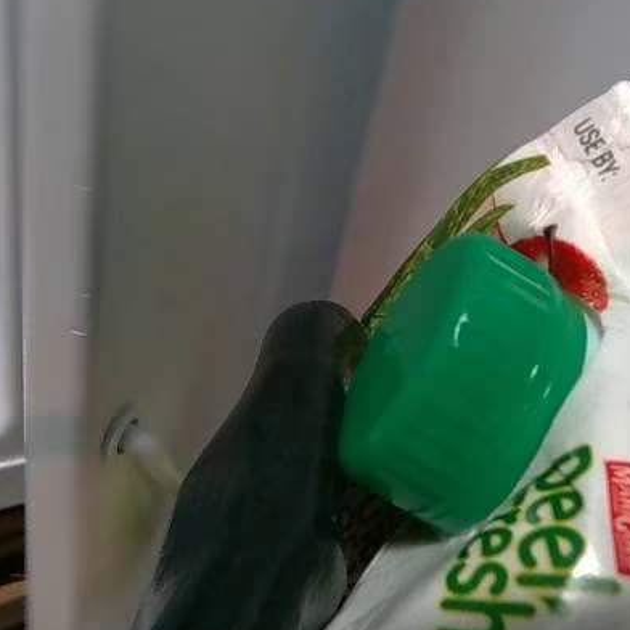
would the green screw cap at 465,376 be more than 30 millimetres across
no

